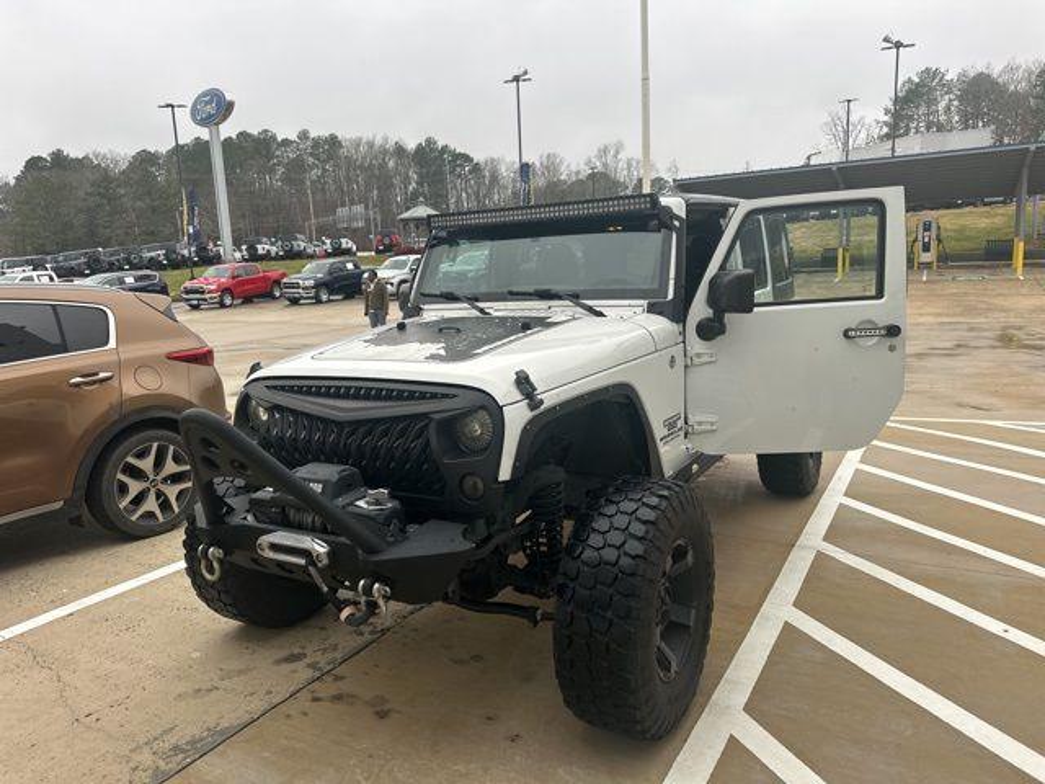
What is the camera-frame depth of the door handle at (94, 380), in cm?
487.9
